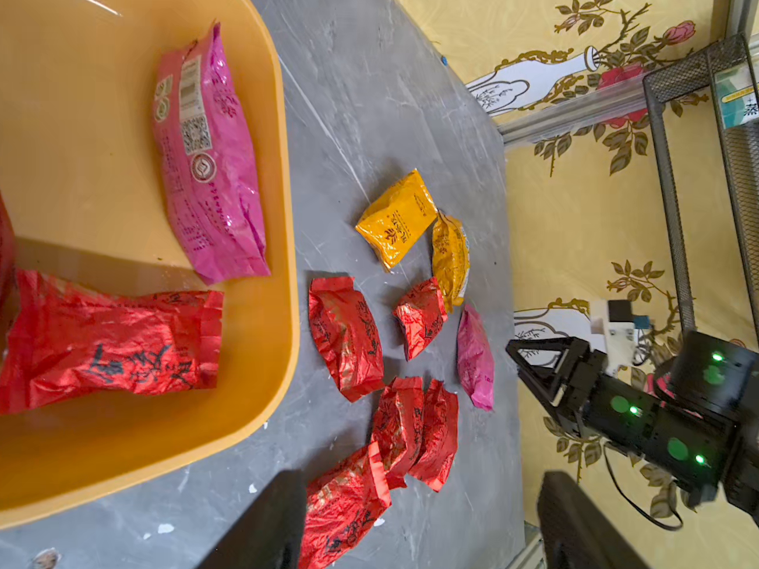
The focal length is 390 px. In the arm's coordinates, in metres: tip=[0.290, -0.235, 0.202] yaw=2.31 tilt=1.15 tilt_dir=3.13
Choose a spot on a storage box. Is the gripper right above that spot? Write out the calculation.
Storage box: pixel (277, 320)
Where the gripper would land: (133, 443)
Gap right in the picture ≈ 0.064 m
Gap up in the picture ≈ 0.060 m
Picture right, in the arm's axes = (cos(yaw), sin(yaw)) = (cos(2.31), sin(2.31)) = (-0.674, 0.739)
Picture up, in the arm's axes = (-sin(yaw), cos(yaw)) = (-0.739, -0.674)
Move = gap right * picture right + gap up * picture up = 0.064 * (-0.674, 0.739) + 0.060 * (-0.739, -0.674) = (-0.087, 0.007) m
Target = tip + move = (0.290, -0.235) + (-0.087, 0.007) = (0.203, -0.228) m
Distance to move = sqrt((-0.087)^2 + 0.007^2) = 0.087 m
Lined up (within 0.02 m)? 0.087 >= 0.02, so no
